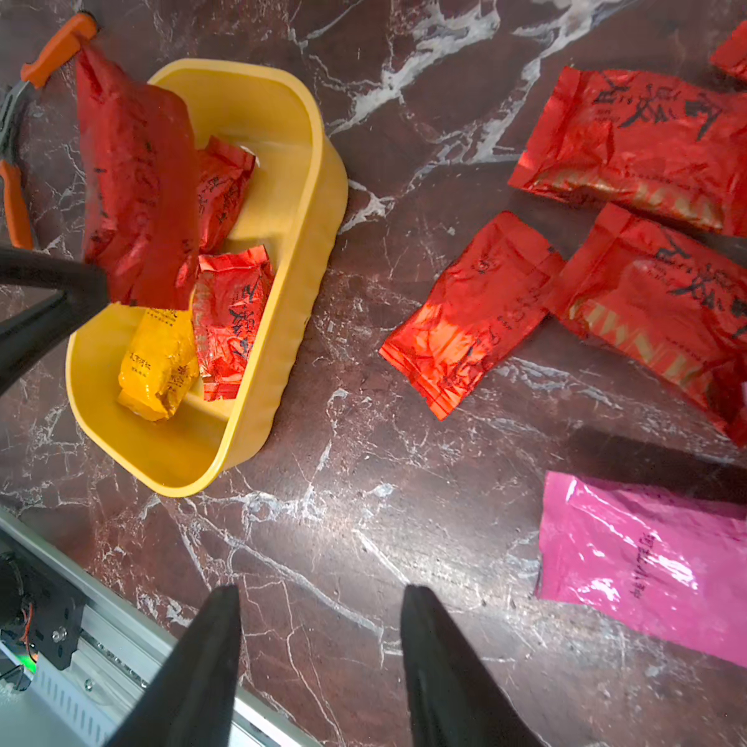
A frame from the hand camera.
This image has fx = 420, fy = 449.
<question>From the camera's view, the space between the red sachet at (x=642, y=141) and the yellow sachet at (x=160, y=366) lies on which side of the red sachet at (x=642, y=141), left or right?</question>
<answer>Left.</answer>
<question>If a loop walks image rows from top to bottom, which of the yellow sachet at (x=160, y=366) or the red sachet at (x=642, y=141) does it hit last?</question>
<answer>The yellow sachet.</answer>
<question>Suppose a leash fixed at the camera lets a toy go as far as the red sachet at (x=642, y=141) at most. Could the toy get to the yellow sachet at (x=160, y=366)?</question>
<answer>No.</answer>
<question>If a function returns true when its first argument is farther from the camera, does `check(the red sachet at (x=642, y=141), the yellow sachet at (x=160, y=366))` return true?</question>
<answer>No.</answer>
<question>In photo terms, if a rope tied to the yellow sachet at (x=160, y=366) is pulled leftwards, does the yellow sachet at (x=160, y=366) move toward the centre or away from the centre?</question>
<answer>Away from the centre.</answer>
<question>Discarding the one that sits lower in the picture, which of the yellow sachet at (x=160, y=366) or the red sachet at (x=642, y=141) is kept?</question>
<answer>The red sachet.</answer>
